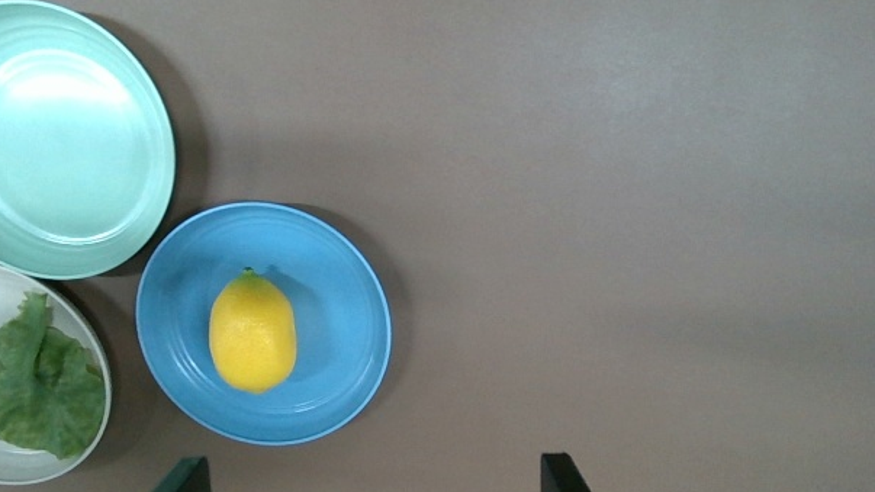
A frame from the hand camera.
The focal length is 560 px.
<question>If a spotlight sweeping sideways lit the crinkled green lettuce leaf first and then the lemon, which way was it moving, left or right?</question>
<answer>right</answer>
<question>Shove the lemon toward the crinkled green lettuce leaf: does it go left or right in this picture?</question>
<answer>left</answer>
